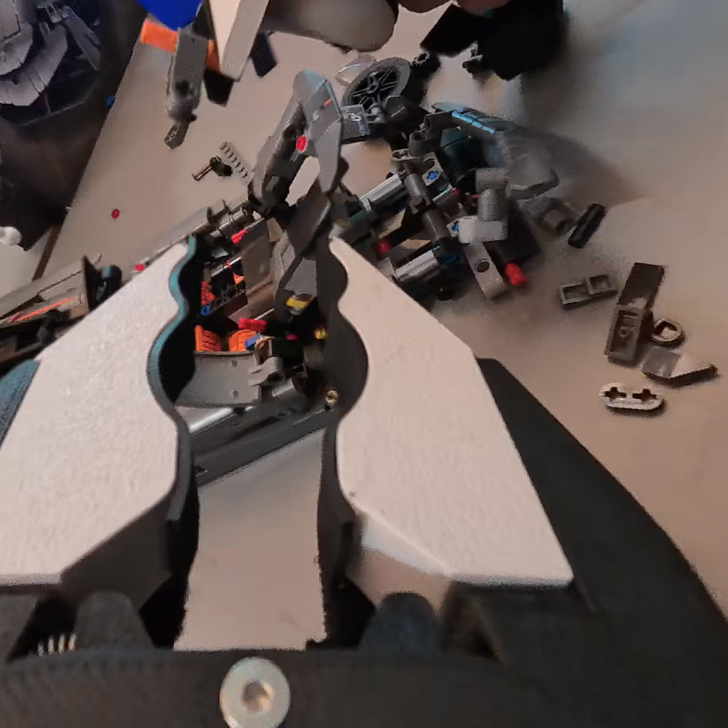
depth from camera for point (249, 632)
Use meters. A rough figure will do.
Looks like 0.22 m.
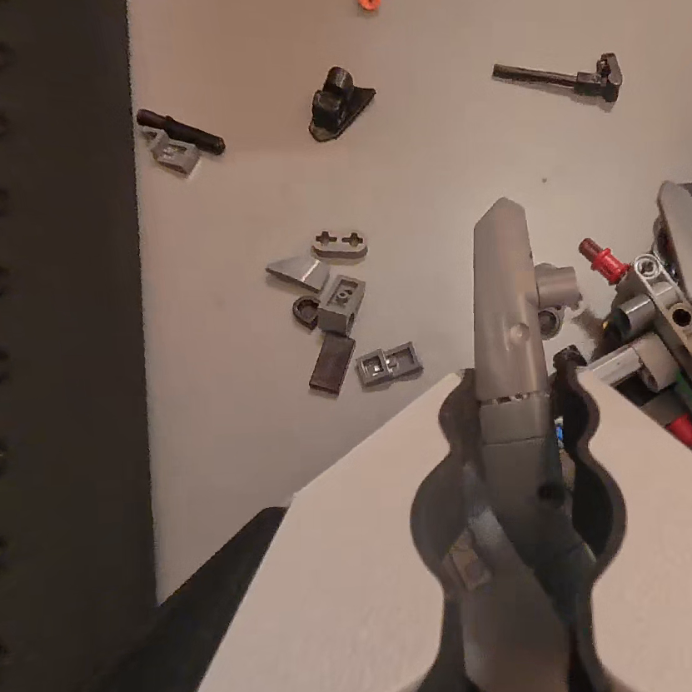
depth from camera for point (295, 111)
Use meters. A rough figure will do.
Looks like 0.23 m.
